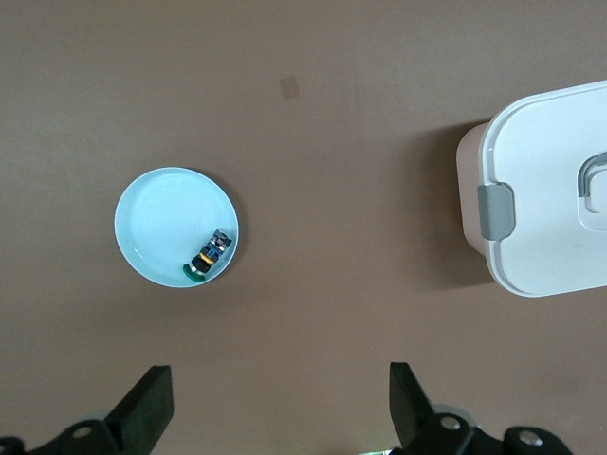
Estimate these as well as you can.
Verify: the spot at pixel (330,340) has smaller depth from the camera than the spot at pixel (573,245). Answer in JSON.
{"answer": false}
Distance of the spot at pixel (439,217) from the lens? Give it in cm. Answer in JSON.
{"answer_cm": 57.4}
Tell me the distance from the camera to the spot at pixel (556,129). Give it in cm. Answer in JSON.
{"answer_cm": 39.9}
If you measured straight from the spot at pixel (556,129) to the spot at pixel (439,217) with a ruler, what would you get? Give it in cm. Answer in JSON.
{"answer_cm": 20.8}
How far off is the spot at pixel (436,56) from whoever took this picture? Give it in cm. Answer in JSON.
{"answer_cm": 52.6}
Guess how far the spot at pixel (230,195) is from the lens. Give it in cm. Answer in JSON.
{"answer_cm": 56.2}
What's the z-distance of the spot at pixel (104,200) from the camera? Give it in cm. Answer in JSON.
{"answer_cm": 55.9}
